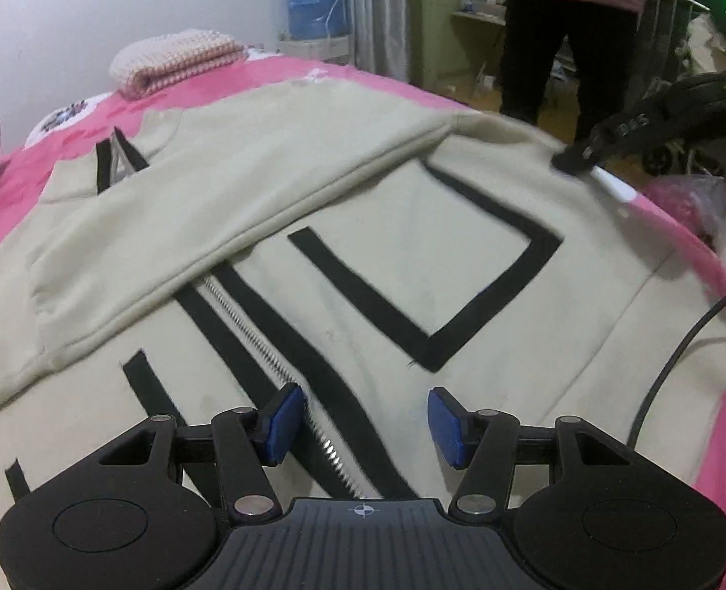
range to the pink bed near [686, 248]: 219 millimetres
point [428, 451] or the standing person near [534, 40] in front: Point [428, 451]
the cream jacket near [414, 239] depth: 229 millimetres
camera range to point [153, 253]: 222 millimetres
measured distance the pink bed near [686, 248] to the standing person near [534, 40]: 914 millimetres
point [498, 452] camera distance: 80 millimetres
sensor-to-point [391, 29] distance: 1318 millimetres
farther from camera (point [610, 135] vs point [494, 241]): Point [494, 241]
